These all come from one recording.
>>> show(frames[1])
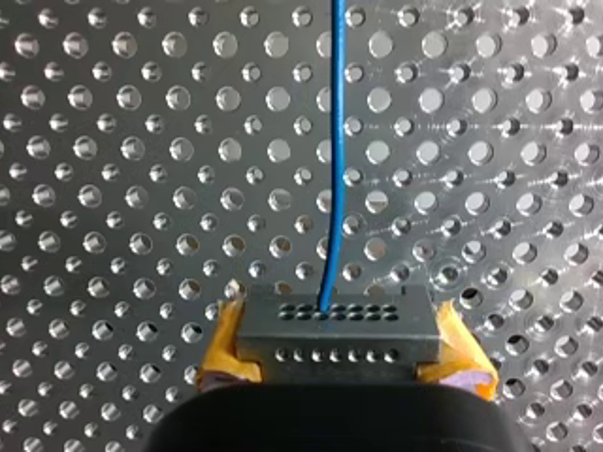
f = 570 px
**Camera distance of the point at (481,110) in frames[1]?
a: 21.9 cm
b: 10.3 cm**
a

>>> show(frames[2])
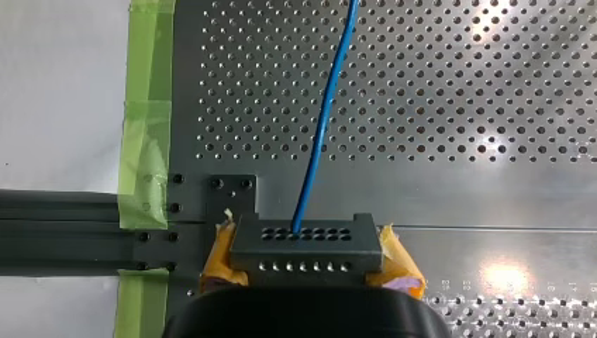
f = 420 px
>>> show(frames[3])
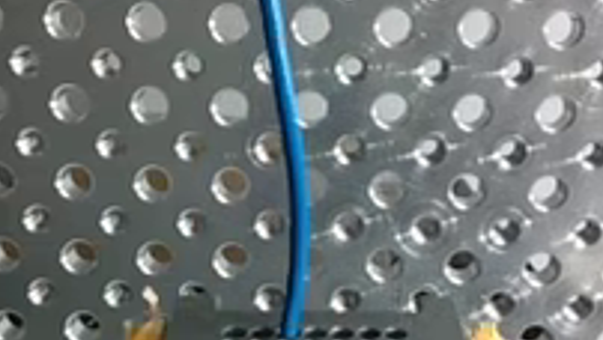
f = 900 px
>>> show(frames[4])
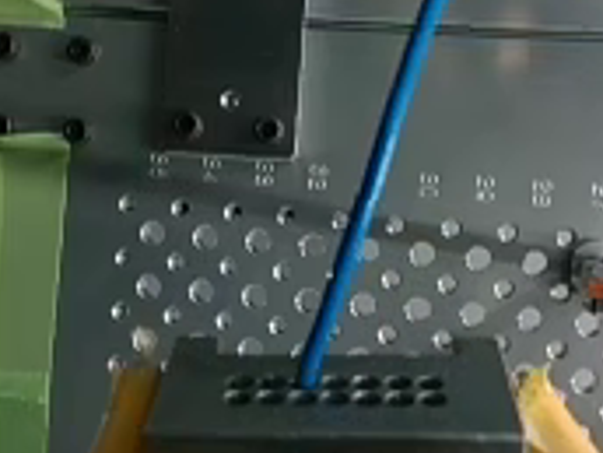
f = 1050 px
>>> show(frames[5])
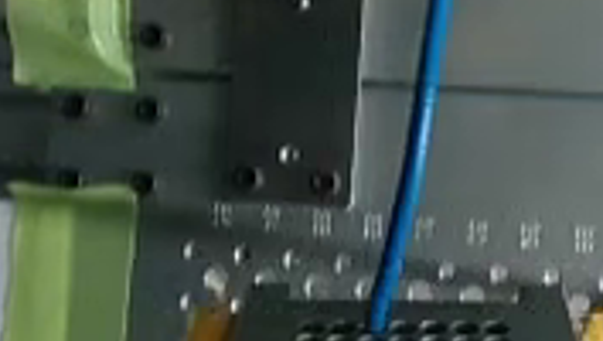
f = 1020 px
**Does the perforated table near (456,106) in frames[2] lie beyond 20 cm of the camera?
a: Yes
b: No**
a

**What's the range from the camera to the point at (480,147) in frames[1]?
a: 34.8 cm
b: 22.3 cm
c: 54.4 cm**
b

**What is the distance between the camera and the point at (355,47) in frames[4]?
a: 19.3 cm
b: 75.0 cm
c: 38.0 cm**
c

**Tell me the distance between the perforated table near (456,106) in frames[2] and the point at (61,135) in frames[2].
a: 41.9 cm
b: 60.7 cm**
a

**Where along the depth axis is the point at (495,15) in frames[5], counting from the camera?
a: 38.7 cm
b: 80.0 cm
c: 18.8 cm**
a

